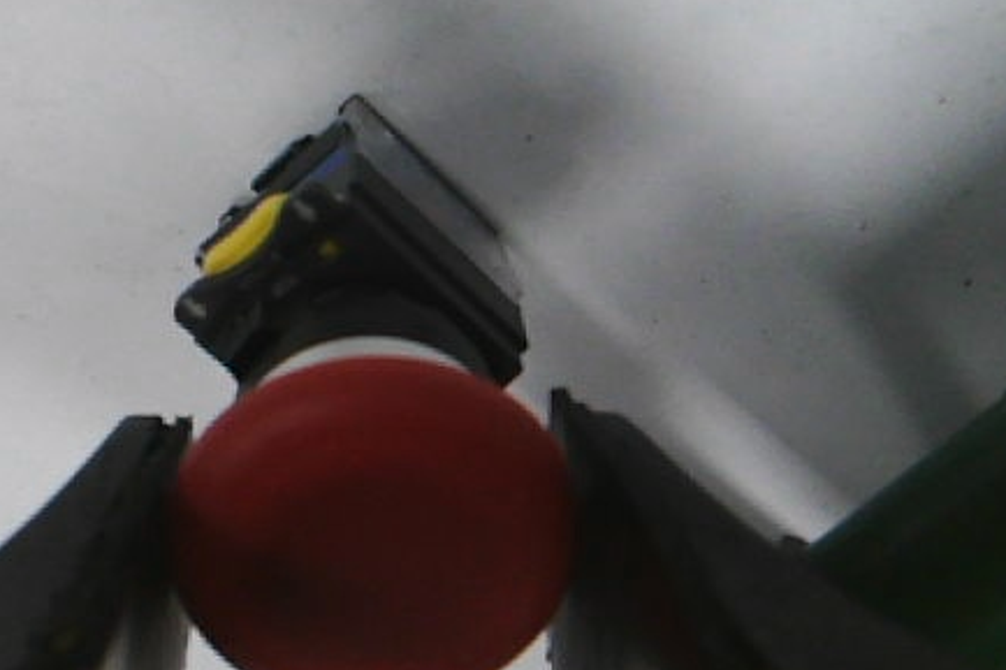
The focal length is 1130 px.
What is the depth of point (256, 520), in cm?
10.4
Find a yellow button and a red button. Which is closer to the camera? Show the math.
Yellow button: at (242, 242), depth ≈ 13.7 cm
Red button: at (372, 513), depth ≈ 10.4 cm
Depths: 10.4 < 13.7
Closer to the camera: red button
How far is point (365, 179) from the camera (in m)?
0.14
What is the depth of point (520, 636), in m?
0.11
